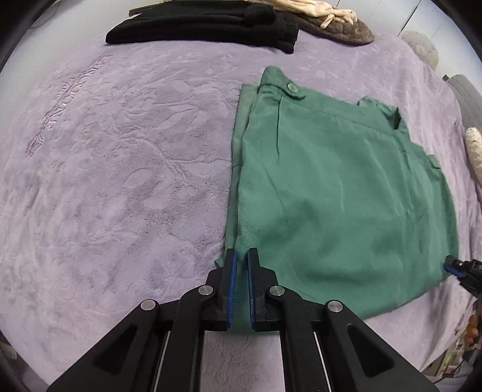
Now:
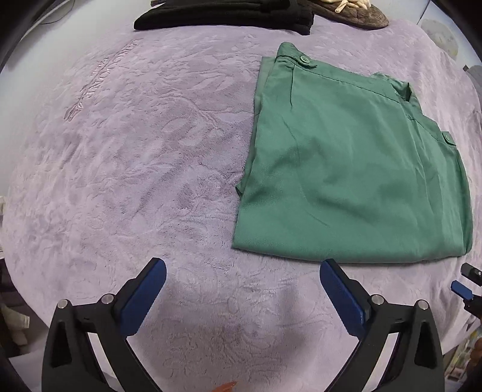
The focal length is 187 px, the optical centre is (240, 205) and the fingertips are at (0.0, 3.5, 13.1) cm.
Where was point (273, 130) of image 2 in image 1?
[256, 190]
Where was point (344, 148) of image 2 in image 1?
[336, 202]
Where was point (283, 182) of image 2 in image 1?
[270, 257]
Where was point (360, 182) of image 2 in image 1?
[352, 242]
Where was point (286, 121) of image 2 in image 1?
[271, 176]
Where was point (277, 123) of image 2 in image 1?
[260, 179]
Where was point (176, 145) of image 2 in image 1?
[140, 207]
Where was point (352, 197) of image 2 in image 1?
[345, 264]
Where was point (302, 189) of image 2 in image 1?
[293, 265]
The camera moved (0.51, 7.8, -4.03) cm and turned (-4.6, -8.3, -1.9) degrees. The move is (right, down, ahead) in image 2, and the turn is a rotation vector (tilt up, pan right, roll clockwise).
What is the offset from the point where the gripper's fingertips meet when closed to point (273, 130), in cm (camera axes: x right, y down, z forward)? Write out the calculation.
In image 1: (256, 190)
Lens distortion: too large to triangulate
Depth by eye ~ 25.0 cm
Right of the camera ~ 4.7 cm
Down from the camera ~ -10.7 cm
From the fingertips = (right, down, depth) - fingertips = (4.7, -10.7, 25.0) - (0.0, 3.5, 13.1) = (4.7, -14.2, 11.9) cm
Is that point where the fingertips would close? no
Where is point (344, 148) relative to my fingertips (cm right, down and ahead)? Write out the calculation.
In image 1: (336, 202)
Lens distortion: too large to triangulate
Depth by eye ~ 26.1 cm
Right of the camera ~ 17.0 cm
Down from the camera ~ -9.3 cm
From the fingertips = (right, down, depth) - fingertips = (17.0, -9.3, 26.1) - (0.0, 3.5, 13.1) = (17.0, -12.8, 13.0) cm
Is that point where the fingertips would close? no
